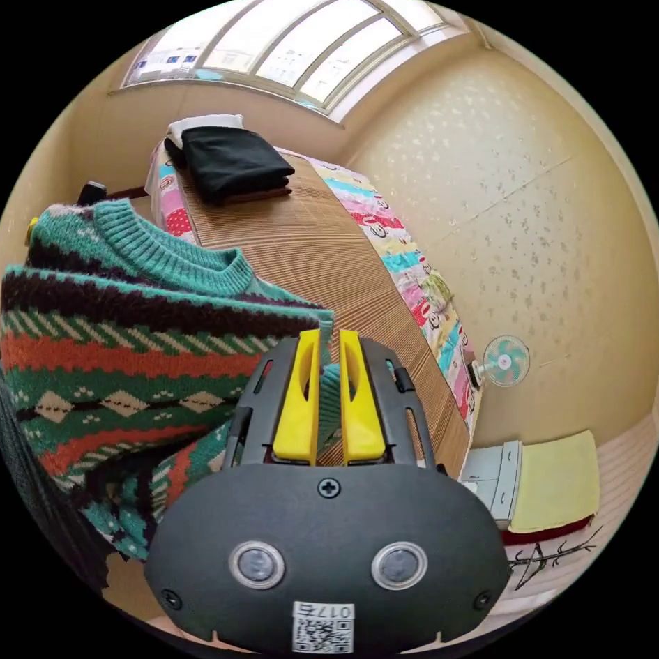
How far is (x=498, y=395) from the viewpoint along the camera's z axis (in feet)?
4.726

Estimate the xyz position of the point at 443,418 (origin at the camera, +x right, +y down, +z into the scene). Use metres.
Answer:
(0.634, 0.486, 0.906)

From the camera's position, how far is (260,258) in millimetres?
597

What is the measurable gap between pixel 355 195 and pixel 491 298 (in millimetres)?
1439

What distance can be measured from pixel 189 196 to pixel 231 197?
16.2 centimetres

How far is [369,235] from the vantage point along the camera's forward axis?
3.746 feet

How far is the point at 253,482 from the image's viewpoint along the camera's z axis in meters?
0.042

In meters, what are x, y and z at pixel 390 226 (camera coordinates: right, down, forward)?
(0.507, -0.845, 1.450)

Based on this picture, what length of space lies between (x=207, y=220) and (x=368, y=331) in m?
0.720

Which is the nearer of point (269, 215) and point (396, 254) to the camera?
point (269, 215)

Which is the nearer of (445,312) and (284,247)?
(284,247)

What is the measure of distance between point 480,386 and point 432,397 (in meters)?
1.037

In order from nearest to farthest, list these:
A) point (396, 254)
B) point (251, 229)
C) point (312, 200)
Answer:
point (251, 229)
point (312, 200)
point (396, 254)

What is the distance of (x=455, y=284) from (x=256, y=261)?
1725 millimetres

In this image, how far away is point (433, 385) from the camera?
958mm

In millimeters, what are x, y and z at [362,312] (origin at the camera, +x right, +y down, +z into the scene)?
(136, -70, 803)

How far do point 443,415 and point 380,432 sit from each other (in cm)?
113.0

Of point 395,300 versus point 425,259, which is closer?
point 395,300

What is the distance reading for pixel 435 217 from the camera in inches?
57.88

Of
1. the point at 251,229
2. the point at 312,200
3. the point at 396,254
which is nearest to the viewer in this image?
the point at 251,229

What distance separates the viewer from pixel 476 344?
1596 millimetres

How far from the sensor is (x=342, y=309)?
2.425 ft

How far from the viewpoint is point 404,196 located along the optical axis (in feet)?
5.135
